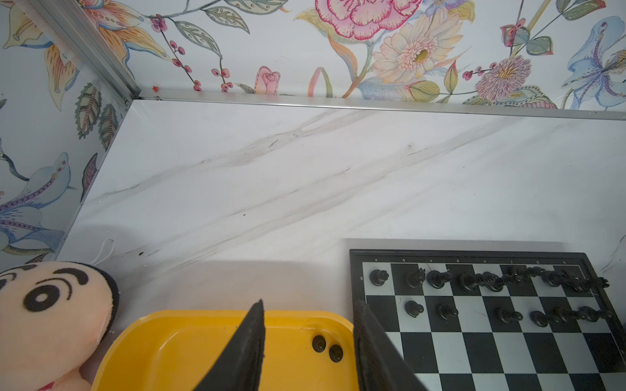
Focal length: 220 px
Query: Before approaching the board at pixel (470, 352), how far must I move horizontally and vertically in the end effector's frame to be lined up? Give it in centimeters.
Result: Right by 17.9 centimeters, then down by 17.1 centimeters.
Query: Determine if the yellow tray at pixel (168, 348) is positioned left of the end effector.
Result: Yes.
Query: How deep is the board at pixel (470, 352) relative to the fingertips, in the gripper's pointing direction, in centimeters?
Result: About 7.8 centimeters.
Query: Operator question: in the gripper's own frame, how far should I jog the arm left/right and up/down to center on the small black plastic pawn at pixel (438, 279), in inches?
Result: Right by 6.0 inches, then down by 4.5 inches.
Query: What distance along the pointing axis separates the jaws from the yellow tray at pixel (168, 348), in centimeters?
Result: About 8.8 centimeters.
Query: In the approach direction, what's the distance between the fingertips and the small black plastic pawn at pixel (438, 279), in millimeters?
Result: About 123 millimeters.
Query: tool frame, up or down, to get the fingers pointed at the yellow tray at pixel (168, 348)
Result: Down.
